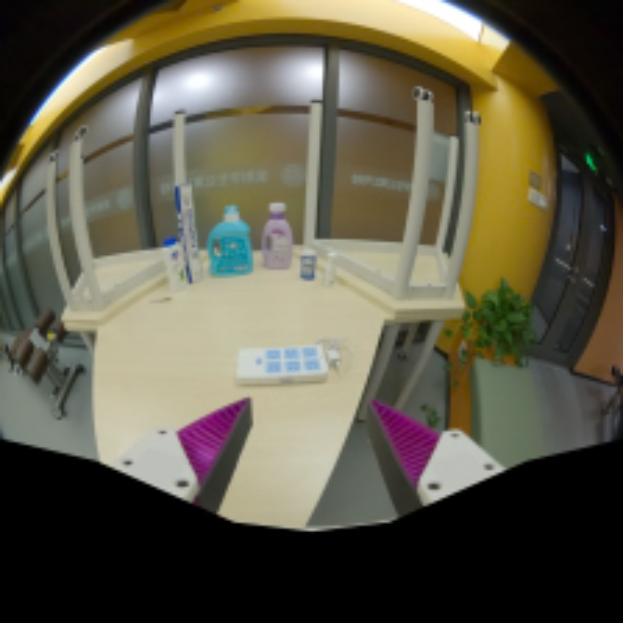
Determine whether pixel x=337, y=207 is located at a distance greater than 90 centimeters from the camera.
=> Yes
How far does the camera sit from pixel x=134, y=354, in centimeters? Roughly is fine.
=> Depth: 54 centimeters.
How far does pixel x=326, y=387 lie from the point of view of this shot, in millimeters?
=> 521 millimeters or so.
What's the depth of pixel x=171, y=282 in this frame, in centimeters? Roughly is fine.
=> Estimated at 80 centimeters.
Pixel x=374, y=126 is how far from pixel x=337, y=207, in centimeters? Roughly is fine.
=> About 50 centimeters, straight-line.
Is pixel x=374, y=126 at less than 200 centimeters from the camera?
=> Yes
